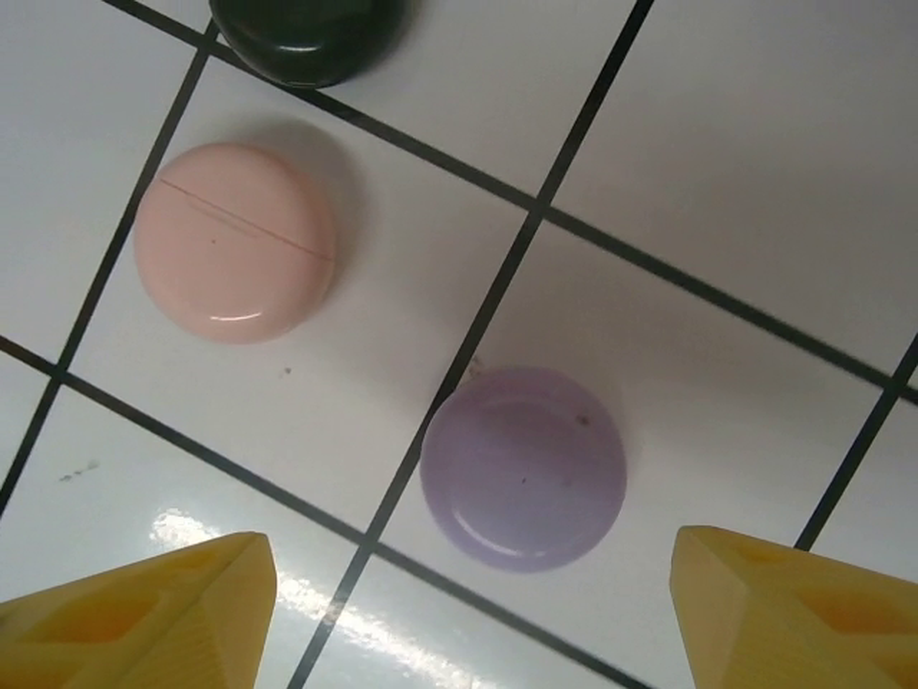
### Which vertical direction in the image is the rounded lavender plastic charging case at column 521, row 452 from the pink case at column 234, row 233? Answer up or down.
down

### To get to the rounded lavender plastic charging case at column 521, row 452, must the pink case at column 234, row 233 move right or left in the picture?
right

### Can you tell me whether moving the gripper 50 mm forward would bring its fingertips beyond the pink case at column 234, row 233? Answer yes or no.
No

